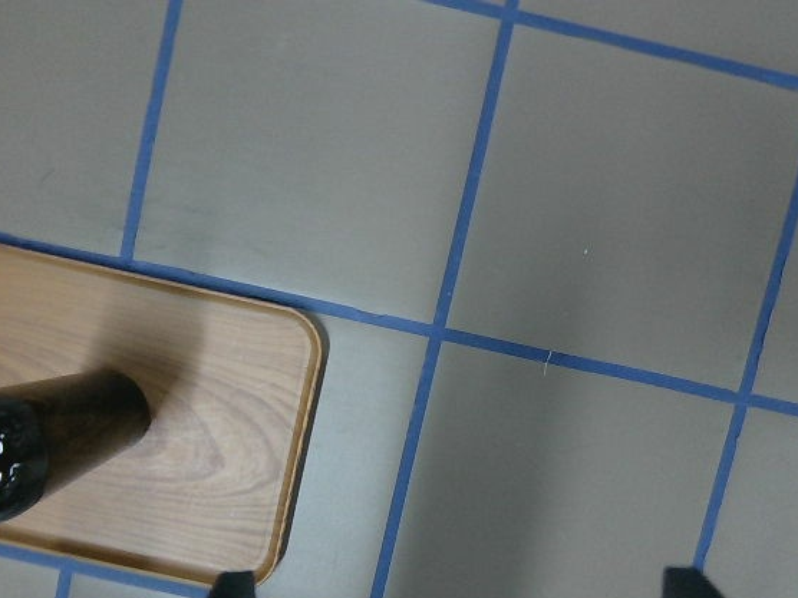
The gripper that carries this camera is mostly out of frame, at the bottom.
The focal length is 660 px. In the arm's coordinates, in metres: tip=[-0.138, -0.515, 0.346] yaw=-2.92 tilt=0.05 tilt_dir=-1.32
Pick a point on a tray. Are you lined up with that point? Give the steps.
Tray: pixel (193, 505)
Where the gripper would land: (420, 395)
Gap right in the picture ~ -0.178 m
Gap up in the picture ~ -0.083 m
Picture right, in the arm's axes = (cos(yaw), sin(yaw)) = (cos(-2.92), sin(-2.92)) = (-0.976, -0.220)
Picture up, in the arm's axes = (-sin(yaw), cos(yaw)) = (0.220, -0.976)
Move = gap right * picture right + gap up * picture up = -0.178 * (-0.976, -0.220) + (-0.083) * (0.220, -0.976) = (0.155, 0.120) m
Target = tip + move = (-0.138, -0.515) + (0.155, 0.120) = (0.017, -0.395) m
Distance to move = sqrt(0.155**2 + 0.120**2) = 0.196 m
Lined up (within 0.02 m)? 0.196 >= 0.02, so no
